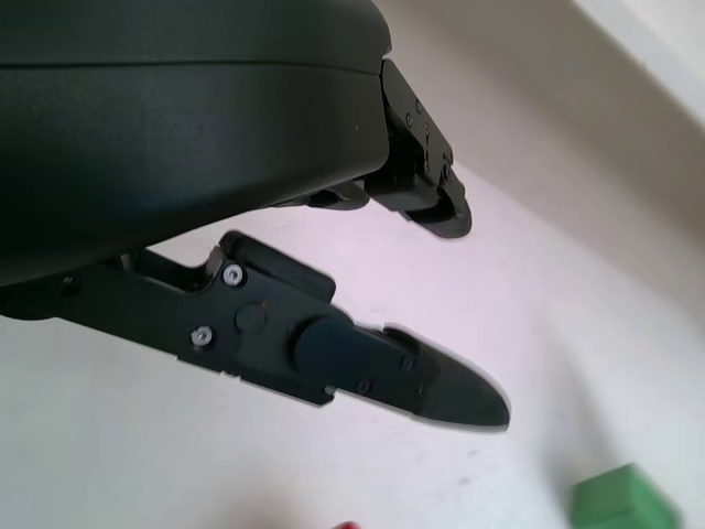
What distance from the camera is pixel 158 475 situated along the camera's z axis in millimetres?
191
